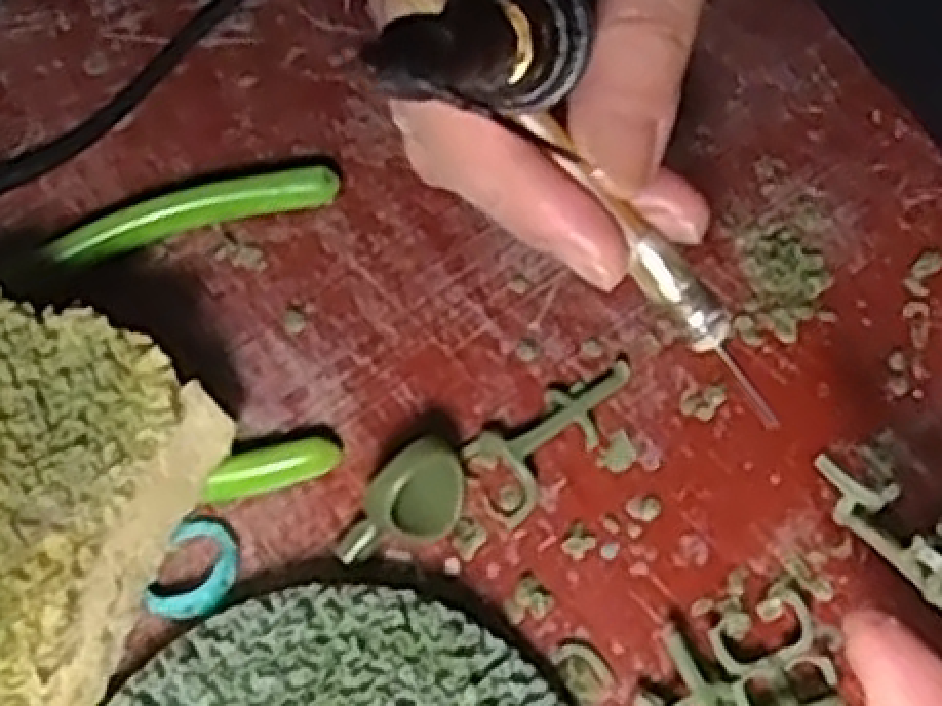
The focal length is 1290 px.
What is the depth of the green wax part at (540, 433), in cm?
28.9
